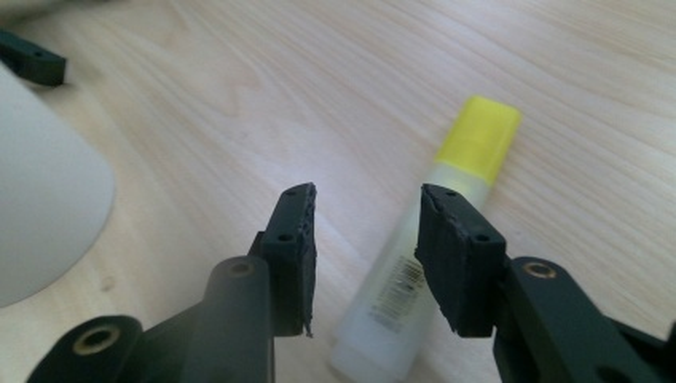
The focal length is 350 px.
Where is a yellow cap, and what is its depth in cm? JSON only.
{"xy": [477, 141], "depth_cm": 13.9}
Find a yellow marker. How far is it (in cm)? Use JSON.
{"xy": [381, 331], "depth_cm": 12.1}
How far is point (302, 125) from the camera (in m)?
0.172
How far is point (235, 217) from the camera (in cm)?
14.9
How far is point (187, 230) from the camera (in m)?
0.148
